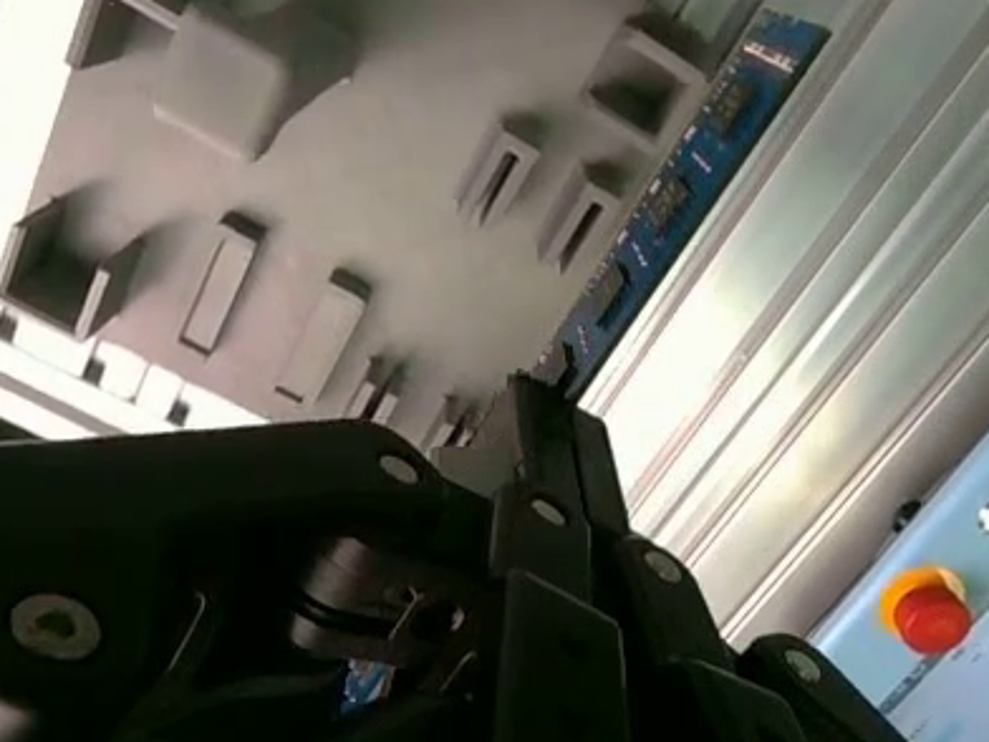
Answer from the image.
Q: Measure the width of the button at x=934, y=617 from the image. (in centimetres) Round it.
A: That'd be about 3 cm.
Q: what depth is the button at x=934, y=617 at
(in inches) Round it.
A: 16 in, roughly.
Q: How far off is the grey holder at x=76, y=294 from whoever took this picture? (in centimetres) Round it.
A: 40 cm.
